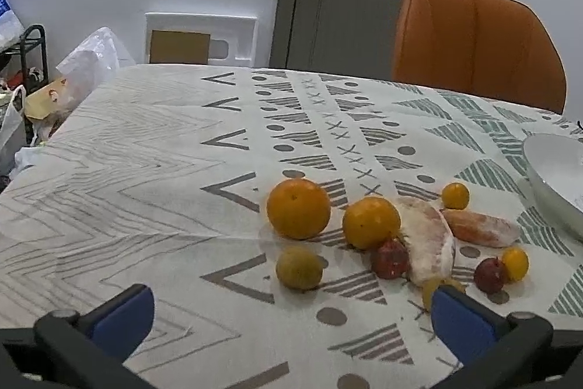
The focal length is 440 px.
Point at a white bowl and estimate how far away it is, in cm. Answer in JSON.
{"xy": [582, 187], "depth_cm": 42.0}
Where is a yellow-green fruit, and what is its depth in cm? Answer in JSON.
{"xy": [297, 266], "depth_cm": 25.1}
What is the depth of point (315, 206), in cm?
28.5
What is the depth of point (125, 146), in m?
0.362
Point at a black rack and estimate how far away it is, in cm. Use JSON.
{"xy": [34, 37], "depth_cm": 151.5}
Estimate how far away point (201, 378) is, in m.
0.192
